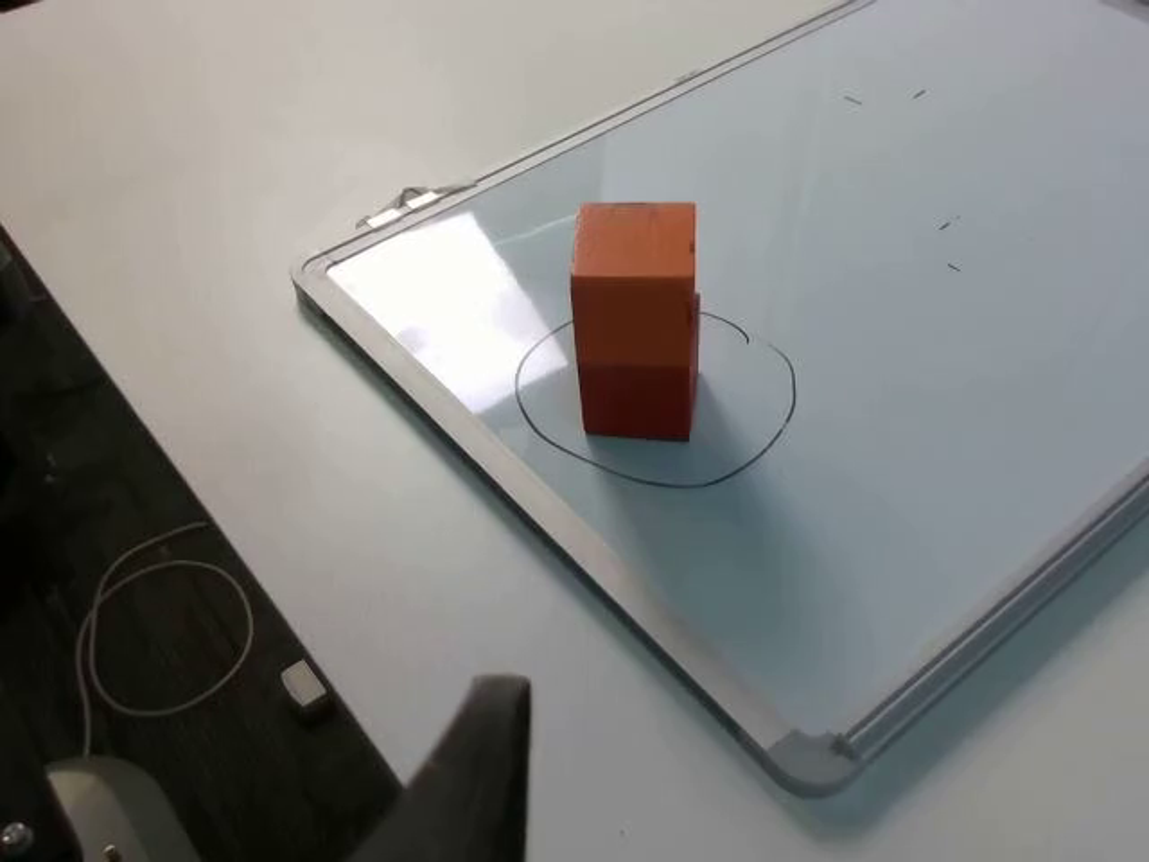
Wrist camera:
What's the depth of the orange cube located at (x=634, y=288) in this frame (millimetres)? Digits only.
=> 435
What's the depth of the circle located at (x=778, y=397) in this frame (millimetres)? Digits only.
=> 524
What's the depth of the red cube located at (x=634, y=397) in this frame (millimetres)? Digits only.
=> 487
